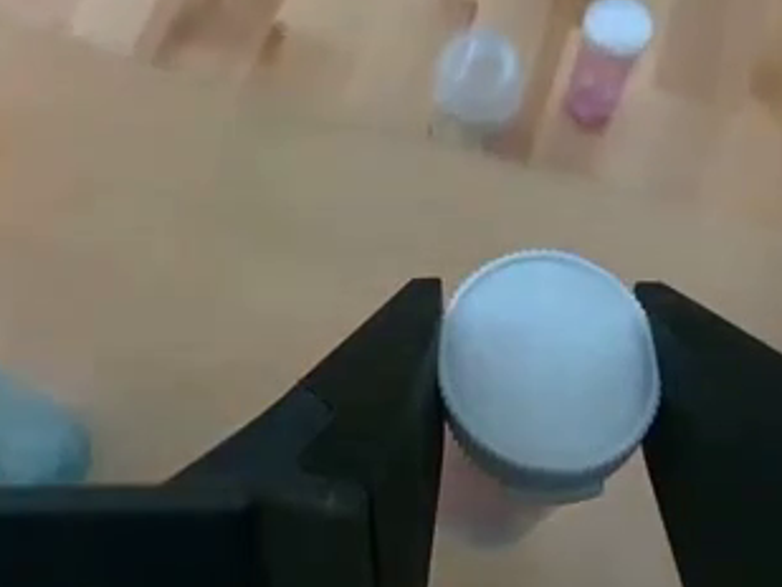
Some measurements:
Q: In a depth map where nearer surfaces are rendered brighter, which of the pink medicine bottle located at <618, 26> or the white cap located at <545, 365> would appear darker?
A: the pink medicine bottle
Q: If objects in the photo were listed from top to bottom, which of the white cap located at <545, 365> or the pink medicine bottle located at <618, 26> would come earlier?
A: the pink medicine bottle
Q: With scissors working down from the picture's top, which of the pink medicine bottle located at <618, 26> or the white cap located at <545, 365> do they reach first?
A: the pink medicine bottle
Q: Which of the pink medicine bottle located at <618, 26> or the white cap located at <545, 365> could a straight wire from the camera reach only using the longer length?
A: the pink medicine bottle
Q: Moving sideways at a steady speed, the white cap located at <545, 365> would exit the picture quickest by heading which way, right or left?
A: right
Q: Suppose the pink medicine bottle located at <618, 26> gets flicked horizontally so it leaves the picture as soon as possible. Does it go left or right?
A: right
